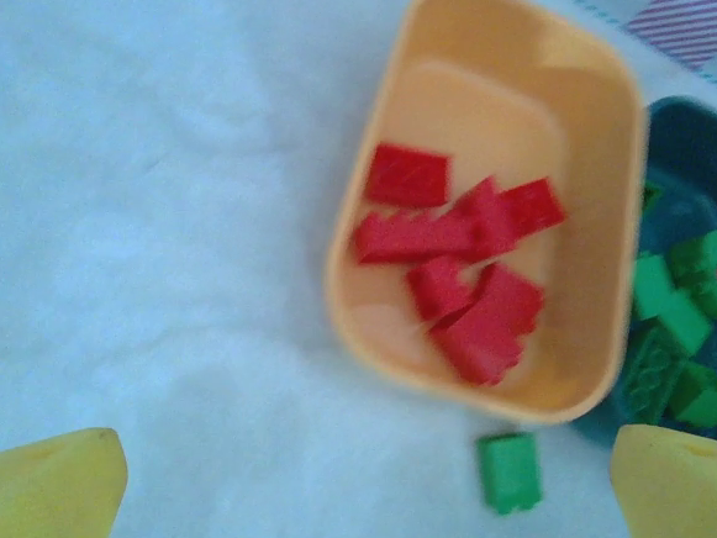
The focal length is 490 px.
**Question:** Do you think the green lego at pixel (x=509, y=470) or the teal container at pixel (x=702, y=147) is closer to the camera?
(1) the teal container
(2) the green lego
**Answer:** (2) the green lego

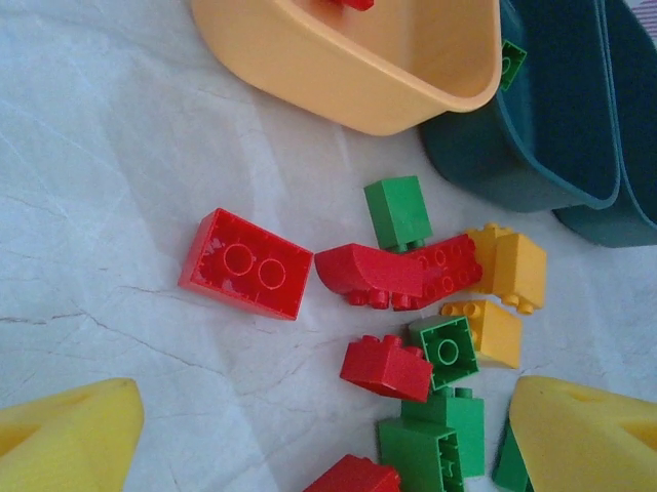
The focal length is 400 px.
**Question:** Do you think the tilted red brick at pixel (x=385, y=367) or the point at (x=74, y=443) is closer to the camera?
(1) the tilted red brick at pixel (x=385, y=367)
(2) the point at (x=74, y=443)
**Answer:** (2) the point at (x=74, y=443)

